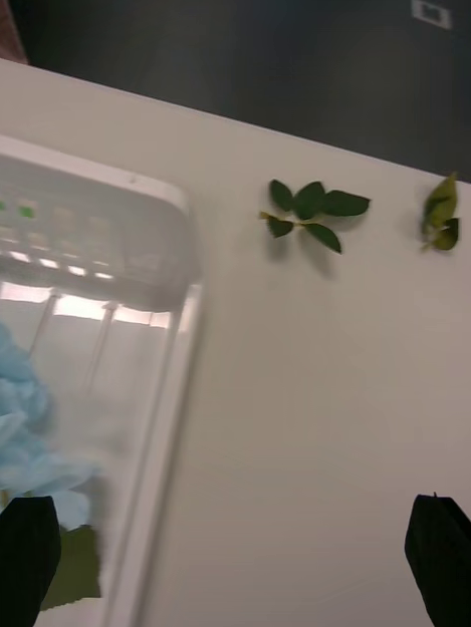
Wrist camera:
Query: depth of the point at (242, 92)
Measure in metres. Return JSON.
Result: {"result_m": 1.38}
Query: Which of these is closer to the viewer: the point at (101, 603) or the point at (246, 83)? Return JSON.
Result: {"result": "point at (101, 603)"}
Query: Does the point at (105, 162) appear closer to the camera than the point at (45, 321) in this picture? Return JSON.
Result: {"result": false}
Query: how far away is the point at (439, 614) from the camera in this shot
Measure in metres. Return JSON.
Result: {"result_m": 0.09}
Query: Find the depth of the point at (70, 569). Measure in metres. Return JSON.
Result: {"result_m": 0.26}
